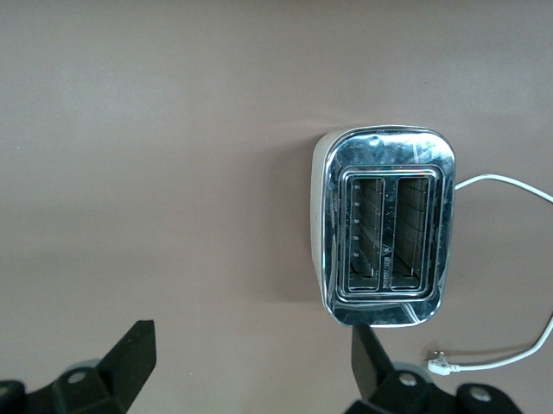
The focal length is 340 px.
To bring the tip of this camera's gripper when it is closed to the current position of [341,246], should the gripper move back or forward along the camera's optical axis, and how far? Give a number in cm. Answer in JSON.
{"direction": "forward", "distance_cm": 23.6}

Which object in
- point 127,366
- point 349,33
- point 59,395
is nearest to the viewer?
point 59,395

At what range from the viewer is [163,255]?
1.942ft

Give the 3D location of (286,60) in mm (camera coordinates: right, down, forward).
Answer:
(12, -232, 522)

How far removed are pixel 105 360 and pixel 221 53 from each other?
0.502 m

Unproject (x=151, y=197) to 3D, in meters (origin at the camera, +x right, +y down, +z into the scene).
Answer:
(-0.217, -0.018, 0.570)

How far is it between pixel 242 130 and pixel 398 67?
267mm

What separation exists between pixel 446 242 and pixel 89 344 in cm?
64.4

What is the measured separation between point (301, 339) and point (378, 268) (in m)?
0.284

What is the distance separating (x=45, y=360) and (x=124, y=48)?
0.593 m

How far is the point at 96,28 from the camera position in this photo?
0.514 meters

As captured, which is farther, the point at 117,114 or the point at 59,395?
the point at 117,114

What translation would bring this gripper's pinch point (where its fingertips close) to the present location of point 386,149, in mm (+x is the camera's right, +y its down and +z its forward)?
(131, -125, 207)

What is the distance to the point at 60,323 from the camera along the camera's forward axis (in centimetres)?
62.0

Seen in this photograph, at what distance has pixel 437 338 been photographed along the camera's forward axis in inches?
24.45

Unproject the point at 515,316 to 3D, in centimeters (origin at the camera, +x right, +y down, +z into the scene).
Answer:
(43.7, 19.9, 61.1)

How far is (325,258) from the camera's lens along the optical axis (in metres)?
0.406

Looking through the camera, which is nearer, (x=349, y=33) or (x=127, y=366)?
(x=127, y=366)

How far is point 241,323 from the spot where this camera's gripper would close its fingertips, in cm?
48.5

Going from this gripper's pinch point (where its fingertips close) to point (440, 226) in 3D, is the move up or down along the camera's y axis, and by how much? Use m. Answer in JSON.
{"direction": "up", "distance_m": 0.039}

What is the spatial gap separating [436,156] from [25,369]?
2.650ft

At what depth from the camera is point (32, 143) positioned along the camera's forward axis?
21.69 inches

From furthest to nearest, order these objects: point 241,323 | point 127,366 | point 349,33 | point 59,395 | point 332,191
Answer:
point 241,323 → point 349,33 → point 332,191 → point 127,366 → point 59,395

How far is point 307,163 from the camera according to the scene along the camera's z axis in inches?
21.90

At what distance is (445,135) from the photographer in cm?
54.5

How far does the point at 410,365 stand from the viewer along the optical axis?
630 mm

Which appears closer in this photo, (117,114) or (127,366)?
(127,366)
